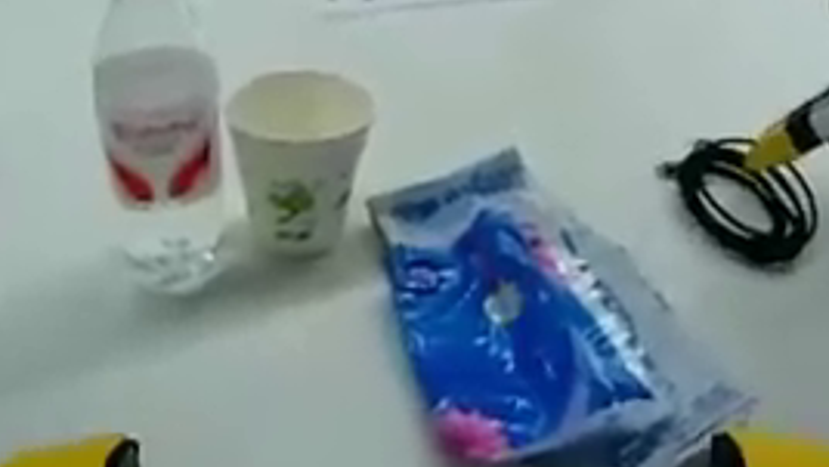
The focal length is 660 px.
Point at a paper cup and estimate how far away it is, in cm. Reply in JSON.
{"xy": [295, 122], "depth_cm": 32.5}
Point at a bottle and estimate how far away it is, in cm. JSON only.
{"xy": [150, 66], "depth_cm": 24.3}
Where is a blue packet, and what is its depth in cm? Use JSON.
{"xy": [549, 360], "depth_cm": 27.7}
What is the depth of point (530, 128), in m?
0.488
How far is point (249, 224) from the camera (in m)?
0.364
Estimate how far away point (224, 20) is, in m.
0.570
